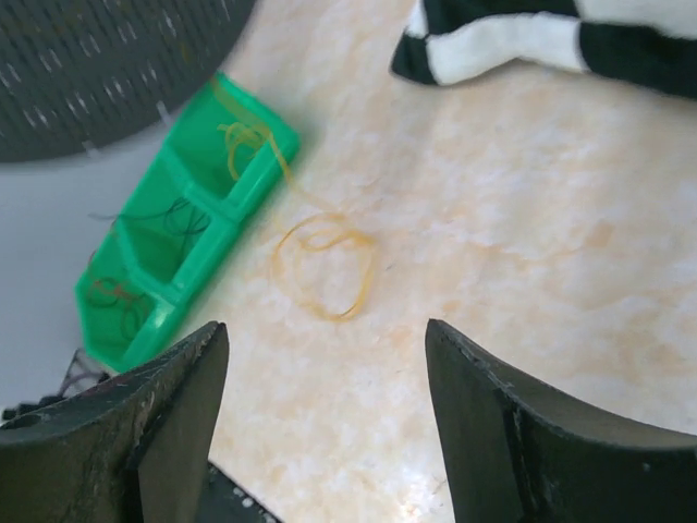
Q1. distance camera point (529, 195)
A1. 34.5 cm

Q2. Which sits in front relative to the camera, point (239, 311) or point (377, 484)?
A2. point (377, 484)

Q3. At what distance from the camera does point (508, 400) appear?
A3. 8.5 cm

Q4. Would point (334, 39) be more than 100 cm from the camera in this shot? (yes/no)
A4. no

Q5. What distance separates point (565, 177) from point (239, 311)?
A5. 35.3 cm

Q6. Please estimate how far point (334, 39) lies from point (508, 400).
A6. 57.8 cm

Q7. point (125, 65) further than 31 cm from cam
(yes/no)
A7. no

